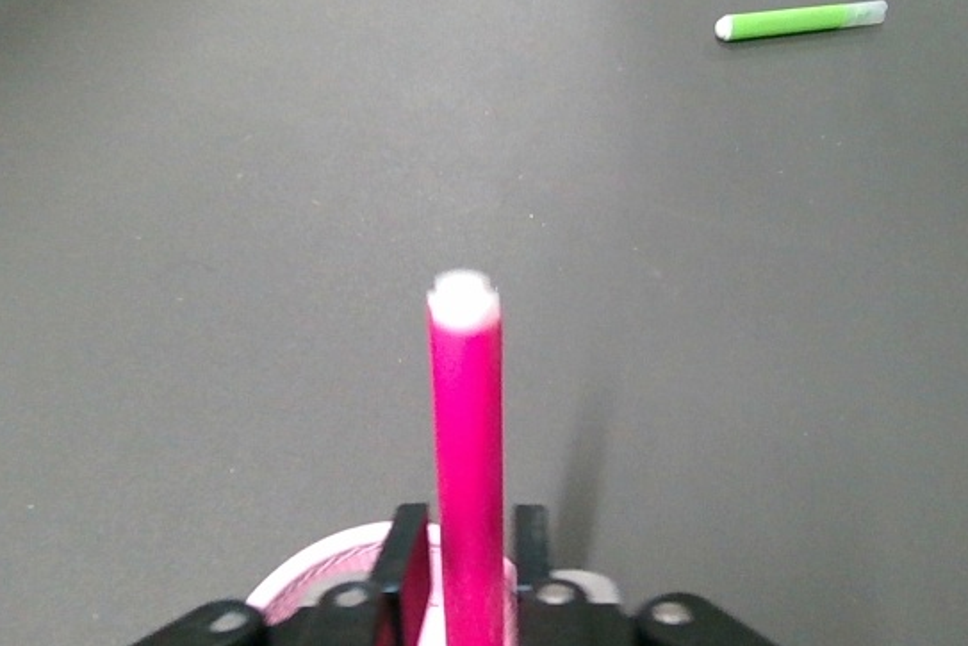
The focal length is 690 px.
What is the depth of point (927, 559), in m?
0.288
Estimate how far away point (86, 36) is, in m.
0.412
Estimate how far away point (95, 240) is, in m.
0.336
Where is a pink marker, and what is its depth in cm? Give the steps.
Pixel: (467, 450)
Endpoints: (440, 502), (502, 501)
Apparent size = √((502 - 440)² + (502 - 501)²) = 62 px
Physical size ≈ 1.3 cm
Distance from the camera = focal length · physical size / apparent size = 690 · 1.3 / 62 = 14.5 cm
